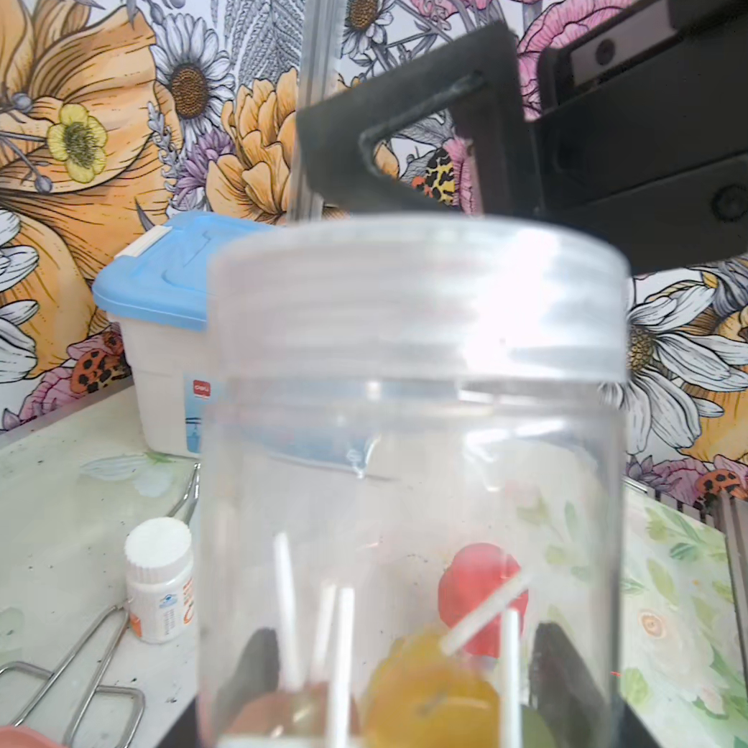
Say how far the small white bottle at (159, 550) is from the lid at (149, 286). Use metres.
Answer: 0.212 metres
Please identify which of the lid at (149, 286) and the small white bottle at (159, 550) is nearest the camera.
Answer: The small white bottle
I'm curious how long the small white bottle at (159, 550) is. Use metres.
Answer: 0.091 metres
